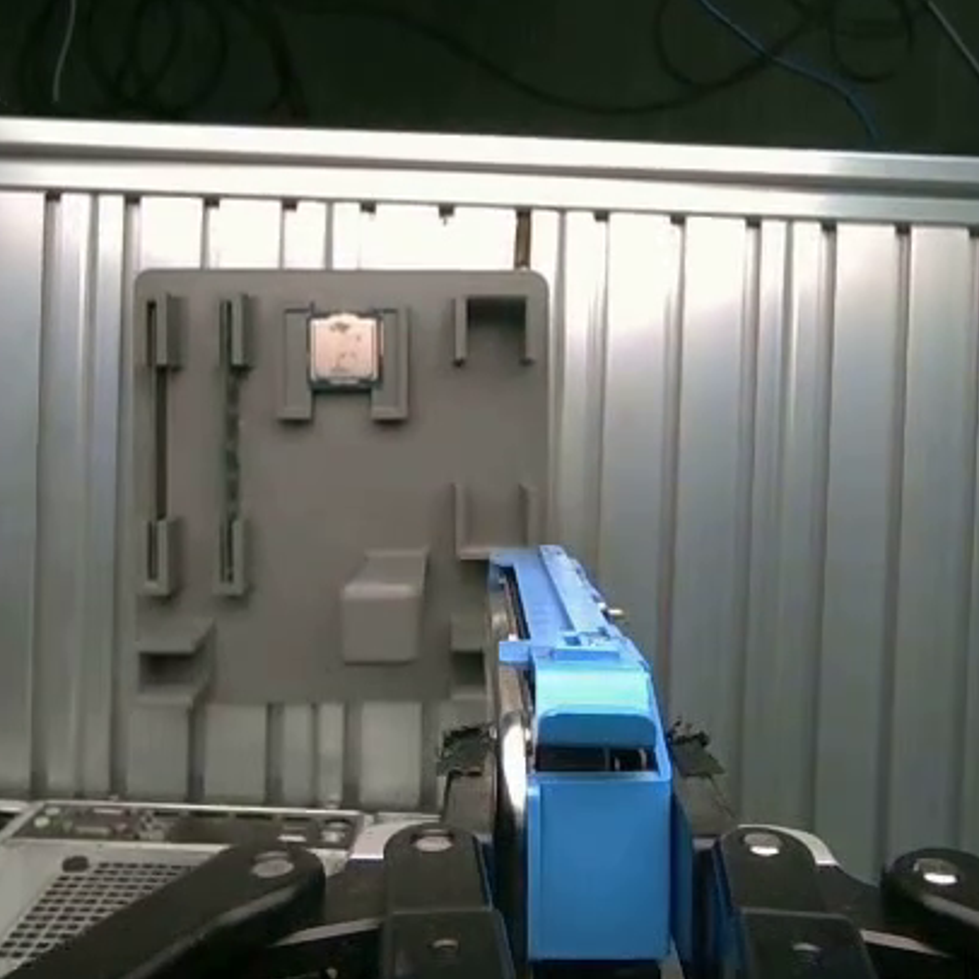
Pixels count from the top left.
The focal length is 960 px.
**Looking at the single grey plastic holder plate, how wide is it in mm?**
204 mm

**distance from camera to the ribbed metal bench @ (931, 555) in mm?**
498 mm

**How far is it from the single grey plastic holder plate @ (343, 481) over to the ribbed metal bench in mm?**
308 mm

